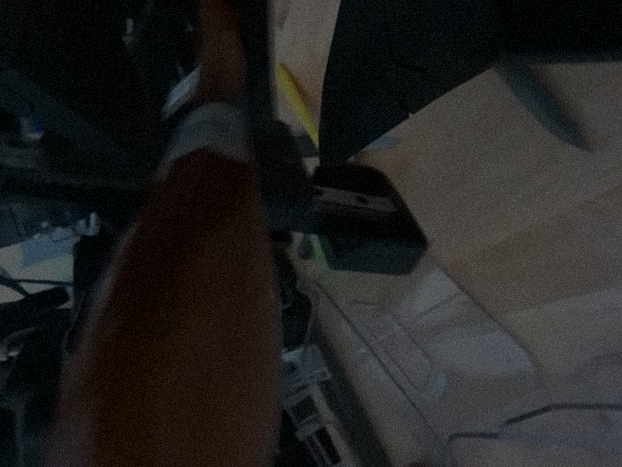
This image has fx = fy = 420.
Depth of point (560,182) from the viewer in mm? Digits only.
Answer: 245
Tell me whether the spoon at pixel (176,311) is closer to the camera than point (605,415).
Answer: Yes
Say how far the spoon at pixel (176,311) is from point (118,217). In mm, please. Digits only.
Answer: 81
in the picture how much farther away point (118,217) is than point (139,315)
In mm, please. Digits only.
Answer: 69
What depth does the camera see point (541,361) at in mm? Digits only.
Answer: 299
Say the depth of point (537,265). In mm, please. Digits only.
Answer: 276
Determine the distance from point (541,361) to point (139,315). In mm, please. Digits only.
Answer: 311
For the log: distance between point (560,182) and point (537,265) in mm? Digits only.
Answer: 58
